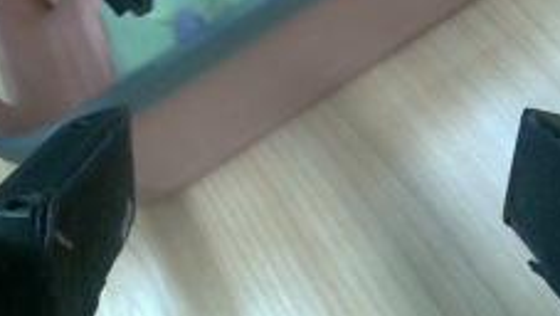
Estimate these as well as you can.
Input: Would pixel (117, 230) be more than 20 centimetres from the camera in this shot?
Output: no
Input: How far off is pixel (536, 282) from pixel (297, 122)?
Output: Looks like 11.7 centimetres.
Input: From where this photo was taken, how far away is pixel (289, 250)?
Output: Somewhere near 22.8 centimetres.
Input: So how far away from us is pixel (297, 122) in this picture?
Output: Somewhere near 25.1 centimetres.
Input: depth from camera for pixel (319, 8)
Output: About 19.3 centimetres.
